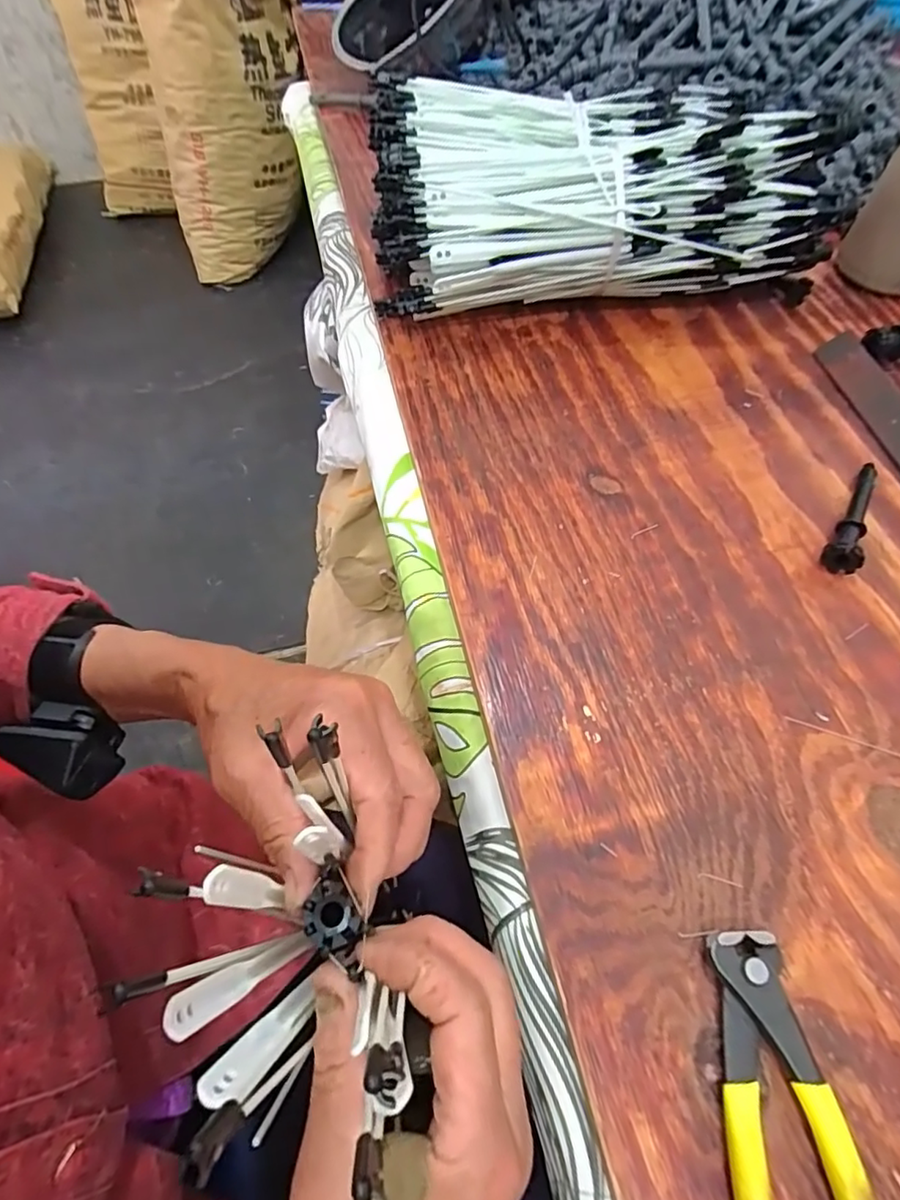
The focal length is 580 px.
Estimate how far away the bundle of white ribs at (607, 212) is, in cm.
46.7
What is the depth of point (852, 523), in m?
0.35
